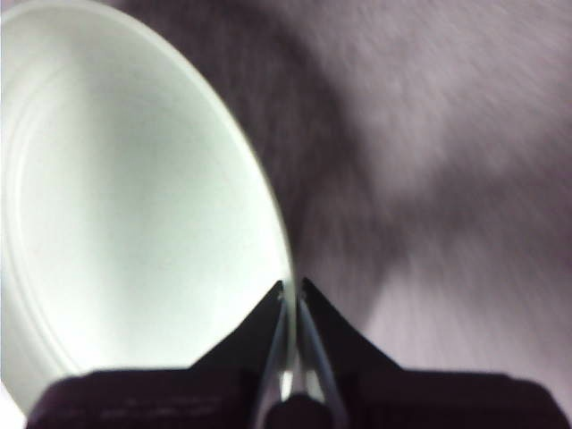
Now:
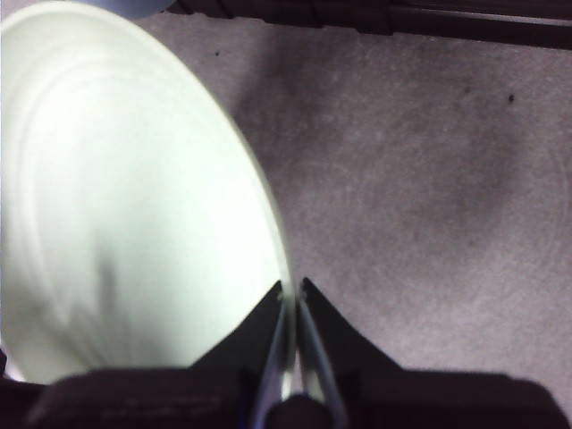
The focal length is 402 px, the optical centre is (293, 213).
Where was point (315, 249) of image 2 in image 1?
hidden
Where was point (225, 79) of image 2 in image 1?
[169, 30]
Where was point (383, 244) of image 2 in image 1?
hidden
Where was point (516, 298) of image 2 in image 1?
out of view
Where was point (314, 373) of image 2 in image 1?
on the gripper
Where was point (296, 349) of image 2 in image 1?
on the gripper
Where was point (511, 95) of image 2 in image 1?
out of view
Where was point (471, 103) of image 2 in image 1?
out of view
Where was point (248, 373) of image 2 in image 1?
on the gripper
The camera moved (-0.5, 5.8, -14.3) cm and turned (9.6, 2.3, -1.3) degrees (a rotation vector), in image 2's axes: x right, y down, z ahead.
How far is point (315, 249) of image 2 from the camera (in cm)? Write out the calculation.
Same point in image 1: hidden, so can't triangulate
Depth by eye ≈ 28.7 cm
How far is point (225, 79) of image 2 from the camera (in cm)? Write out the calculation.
Same point in image 1: (169, 30)
Lens distortion: small
Without the rotation = (169, 30) rotated by (-9.6, -2.3, 1.3) degrees = (162, 102)
Shift in x = 162 − 225 = -63 px
Pixels from centre = 162 − 293 = -131 px
Depth = (focal length × move right − pixels from centre × move ahead) / shift = (402 × (-0.5) − (-131) × (-14.3)) / (-63) = (-201 − 1873.3) / (-63) = -2074.3 / (-63) = 32.9 cm
